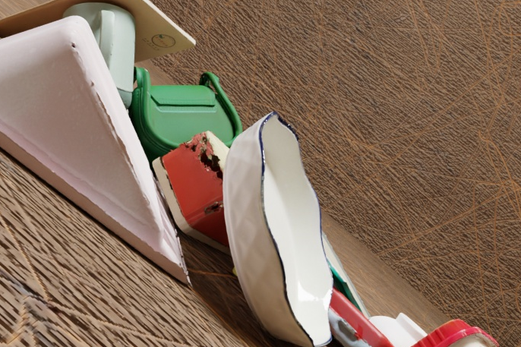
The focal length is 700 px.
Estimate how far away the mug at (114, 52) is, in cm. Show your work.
Endpoints: (66, 9), (131, 103)
True size ≈ 12.3 cm
Apparent size = √((131 - 66)² + (103 - 9)²) = 114 px
Depth = focal length × true size / apparent size = 700 × 12.3 / 114 = 75.5 cm
